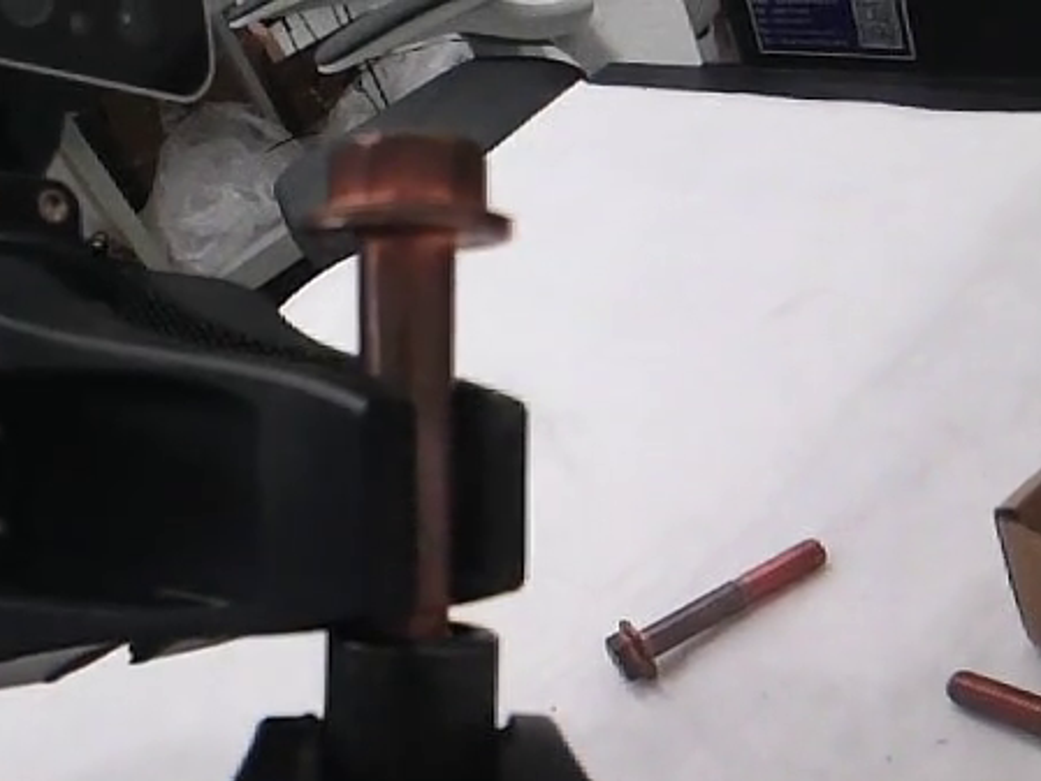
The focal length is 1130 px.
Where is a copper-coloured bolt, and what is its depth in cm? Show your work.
Location: (631, 647)
Opposite edges: (616, 664), (806, 540)
Size in the image = sqrt((806 - 616)^2 + (664 - 540)^2) = 227 px
Actual size ≈ 7.3 cm
Depth = focal length * actual size / size in the image = 1130 * 7.3 / 227 = 36.3 cm
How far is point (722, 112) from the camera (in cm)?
65.6
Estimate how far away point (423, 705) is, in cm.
10.5
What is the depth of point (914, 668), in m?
0.318
